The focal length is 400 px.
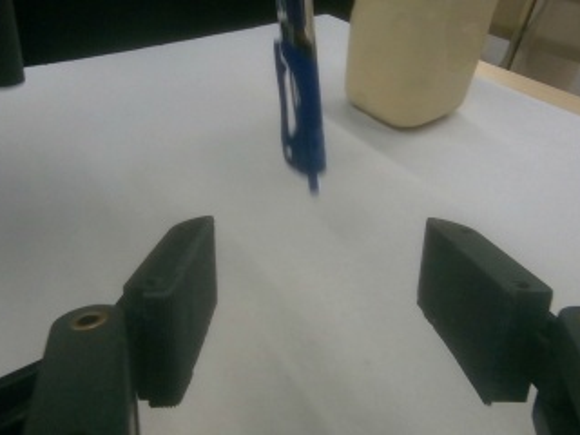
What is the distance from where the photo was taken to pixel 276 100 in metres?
0.357

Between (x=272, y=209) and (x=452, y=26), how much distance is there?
0.174 metres

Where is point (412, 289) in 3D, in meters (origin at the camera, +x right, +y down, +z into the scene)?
(0.062, 0.037, 0.202)

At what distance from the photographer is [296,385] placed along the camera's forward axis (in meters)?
0.163

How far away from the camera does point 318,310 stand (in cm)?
19.1

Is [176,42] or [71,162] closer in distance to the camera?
[71,162]

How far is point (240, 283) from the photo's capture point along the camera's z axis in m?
0.202

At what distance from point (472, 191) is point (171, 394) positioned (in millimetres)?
245

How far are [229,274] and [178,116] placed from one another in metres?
0.181

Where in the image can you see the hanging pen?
(299, 100)

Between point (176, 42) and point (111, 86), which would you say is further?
point (176, 42)

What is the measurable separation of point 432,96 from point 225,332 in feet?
0.765

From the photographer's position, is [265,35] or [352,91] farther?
[265,35]

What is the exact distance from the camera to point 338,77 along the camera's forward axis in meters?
0.401

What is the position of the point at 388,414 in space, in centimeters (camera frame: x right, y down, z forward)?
(3.9, 7.8, 15.5)

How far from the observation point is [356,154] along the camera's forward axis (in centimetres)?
29.3

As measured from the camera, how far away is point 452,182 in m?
0.270

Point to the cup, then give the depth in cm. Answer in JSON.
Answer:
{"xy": [412, 58], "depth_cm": 27.8}

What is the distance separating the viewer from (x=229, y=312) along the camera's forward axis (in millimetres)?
189
